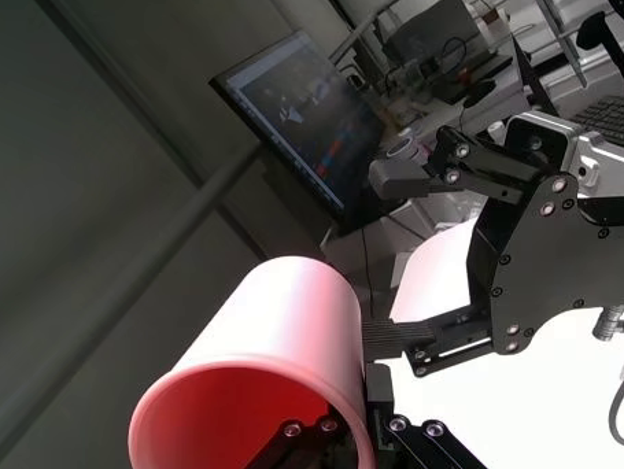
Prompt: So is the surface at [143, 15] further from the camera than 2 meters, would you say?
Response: No

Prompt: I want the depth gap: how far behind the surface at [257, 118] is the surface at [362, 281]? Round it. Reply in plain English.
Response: About 0.3 meters.

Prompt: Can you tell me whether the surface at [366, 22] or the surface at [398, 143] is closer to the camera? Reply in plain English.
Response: The surface at [398, 143].

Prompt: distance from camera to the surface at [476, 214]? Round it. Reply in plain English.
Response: Around 1.1 meters.

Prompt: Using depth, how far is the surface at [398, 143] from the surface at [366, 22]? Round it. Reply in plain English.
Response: I get 1.6 meters.

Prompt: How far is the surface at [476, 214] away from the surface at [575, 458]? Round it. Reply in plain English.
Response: roughly 0.8 meters

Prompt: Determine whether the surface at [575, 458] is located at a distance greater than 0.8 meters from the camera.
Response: No

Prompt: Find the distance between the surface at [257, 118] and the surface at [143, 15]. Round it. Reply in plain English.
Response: Somewhere around 0.8 meters.

